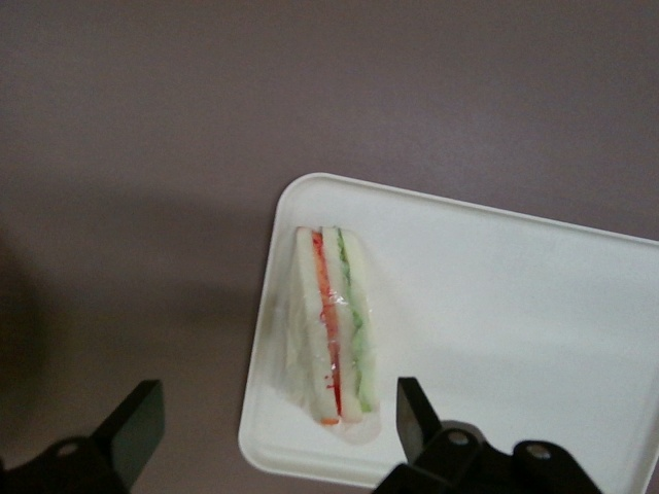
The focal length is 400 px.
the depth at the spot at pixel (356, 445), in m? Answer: Approximately 0.364 meters
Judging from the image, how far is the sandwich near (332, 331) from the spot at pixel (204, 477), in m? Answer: Approximately 0.204 meters
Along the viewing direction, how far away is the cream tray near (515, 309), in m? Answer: Approximately 0.345 meters
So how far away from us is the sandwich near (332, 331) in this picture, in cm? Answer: Approximately 30.0 centimeters
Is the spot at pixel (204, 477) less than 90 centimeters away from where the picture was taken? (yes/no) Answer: Yes
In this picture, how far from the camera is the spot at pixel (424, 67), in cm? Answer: Approximately 31.3 centimeters
